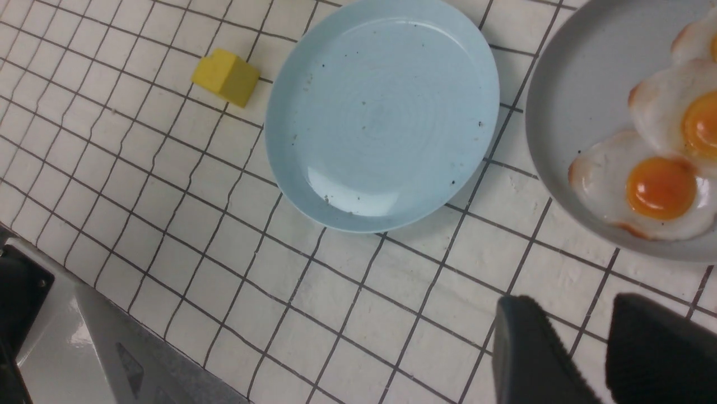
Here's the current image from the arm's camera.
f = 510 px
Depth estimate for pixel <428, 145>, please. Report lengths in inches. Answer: Approx. 14.7 inches.
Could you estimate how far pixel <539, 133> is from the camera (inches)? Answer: Approx. 13.2 inches.
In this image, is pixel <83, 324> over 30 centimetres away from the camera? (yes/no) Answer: Yes.
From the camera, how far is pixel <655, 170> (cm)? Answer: Approx. 30.3 centimetres.
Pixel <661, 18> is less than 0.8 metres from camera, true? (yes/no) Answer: Yes.
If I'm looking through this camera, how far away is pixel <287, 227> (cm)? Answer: Approx. 40.5 centimetres.
